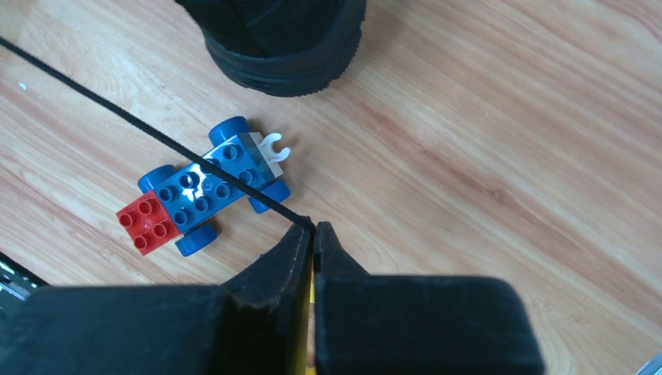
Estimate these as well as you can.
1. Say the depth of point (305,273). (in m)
about 0.095m
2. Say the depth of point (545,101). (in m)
about 0.203m
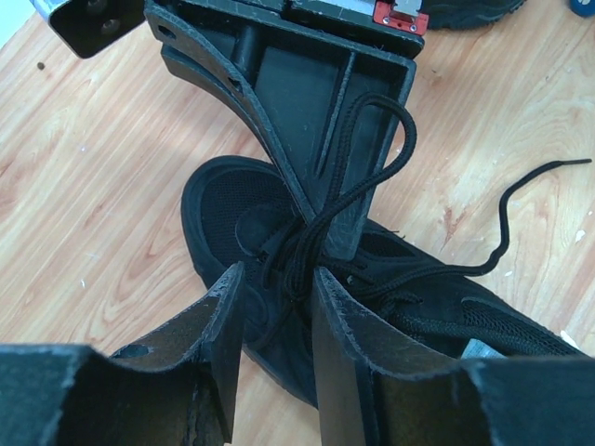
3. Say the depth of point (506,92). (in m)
about 0.283m
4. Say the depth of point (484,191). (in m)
about 0.260m
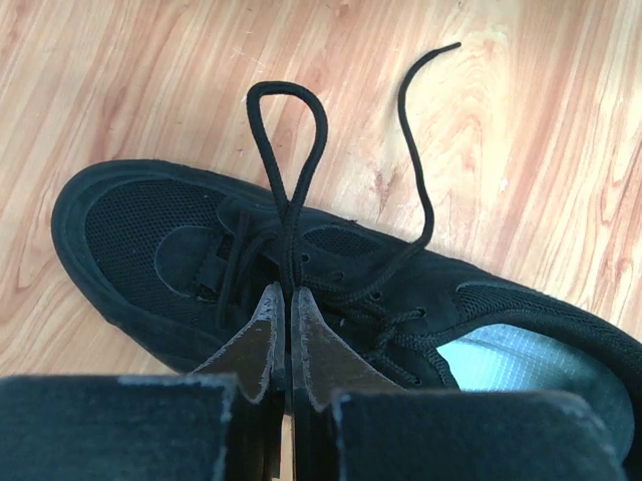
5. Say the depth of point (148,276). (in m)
about 0.171m
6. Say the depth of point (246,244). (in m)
about 0.163m
